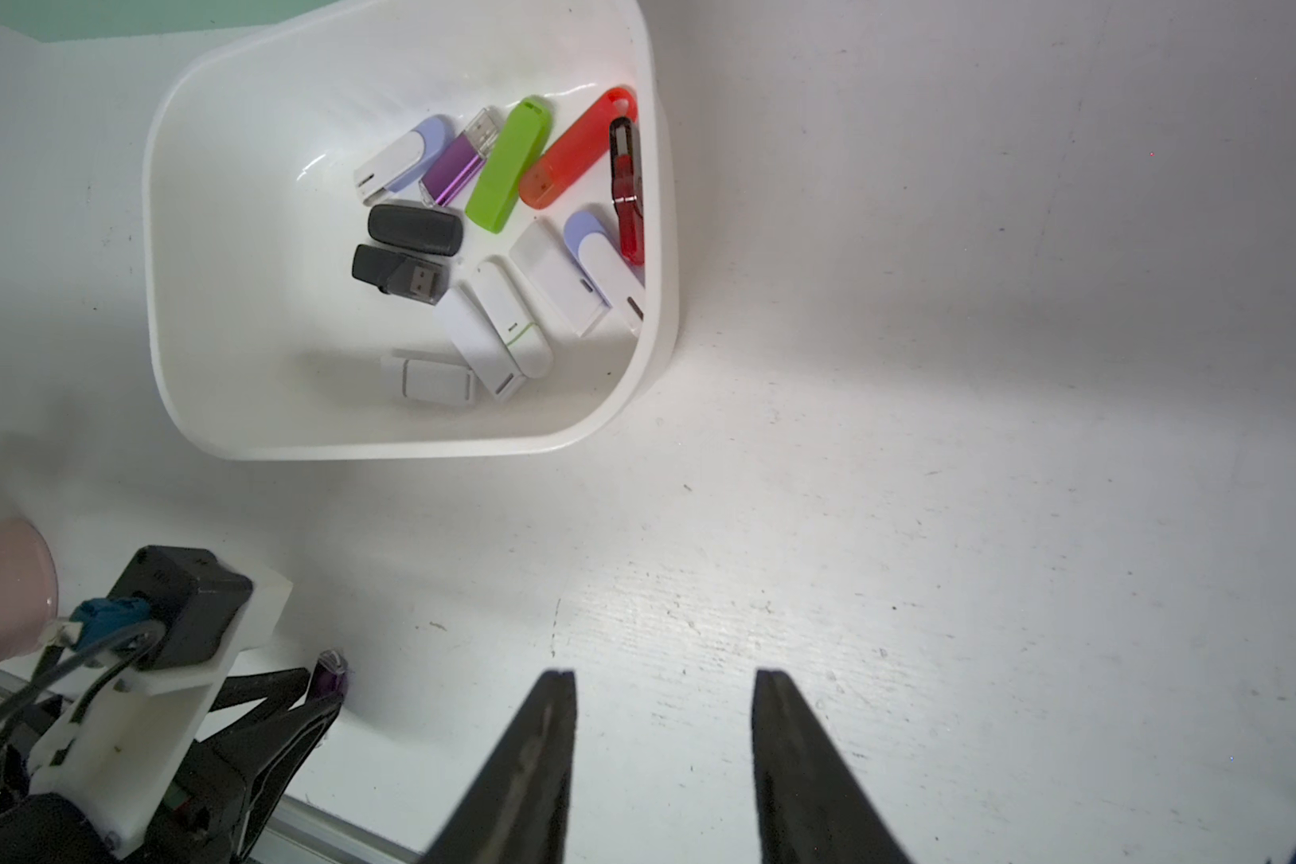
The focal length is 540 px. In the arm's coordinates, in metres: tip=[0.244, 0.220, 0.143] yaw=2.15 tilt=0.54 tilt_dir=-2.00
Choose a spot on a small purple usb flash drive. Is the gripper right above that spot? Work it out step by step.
Small purple usb flash drive: at (466, 154)
Spot straight below the gripper: (751, 522)
Gap right in the image ≈ -0.137 m
Gap up in the image ≈ 0.156 m
Image right, in the arm's axes = (cos(yaw), sin(yaw)) = (cos(2.15), sin(2.15)) = (-0.547, 0.837)
Image up, in the arm's axes = (-sin(yaw), cos(yaw)) = (-0.837, -0.547)
Move = gap right × image right + gap up × image up = -0.137 × (-0.547, 0.837) + 0.156 × (-0.837, -0.547) = (-0.056, -0.200) m
New position = tip + move = (0.244, 0.220) + (-0.056, -0.200) = (0.188, 0.020) m
Length of the move = √((-0.056)² + (-0.200)²) = 0.208 m
Lined up (within 0.02 m)? 0.208 ≥ 0.02, so no
